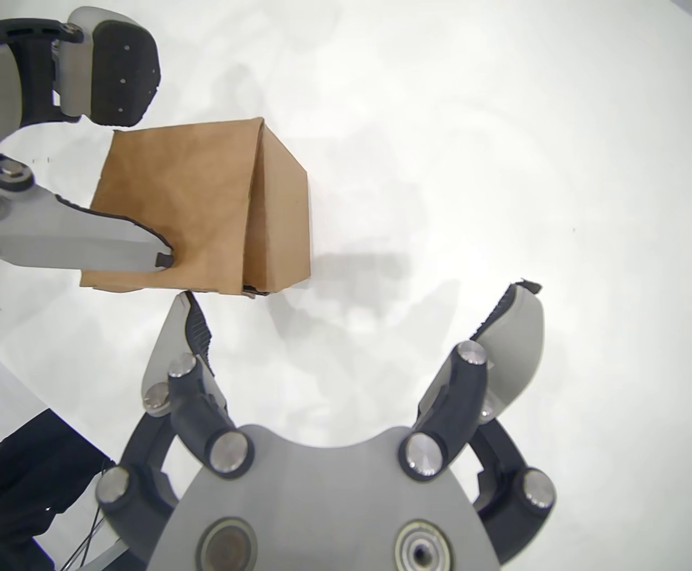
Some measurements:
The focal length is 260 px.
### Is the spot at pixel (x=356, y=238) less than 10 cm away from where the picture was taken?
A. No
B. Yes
A. No

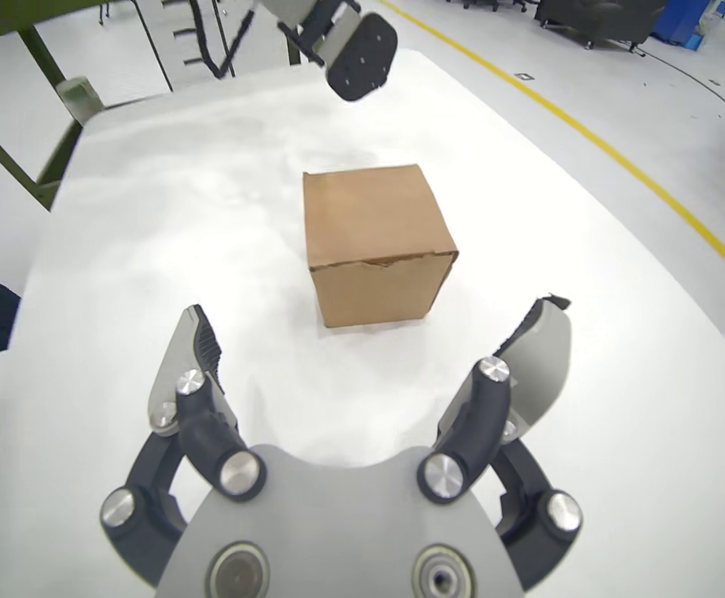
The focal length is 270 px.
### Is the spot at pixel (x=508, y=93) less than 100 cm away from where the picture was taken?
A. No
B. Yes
A. No

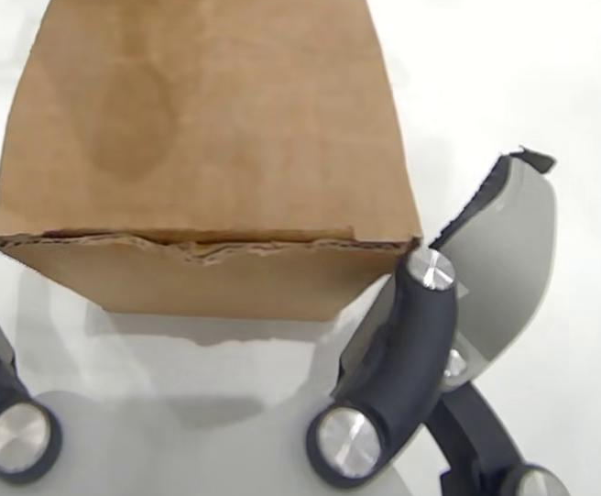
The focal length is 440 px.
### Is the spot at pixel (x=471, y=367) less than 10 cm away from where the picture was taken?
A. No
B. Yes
B. Yes

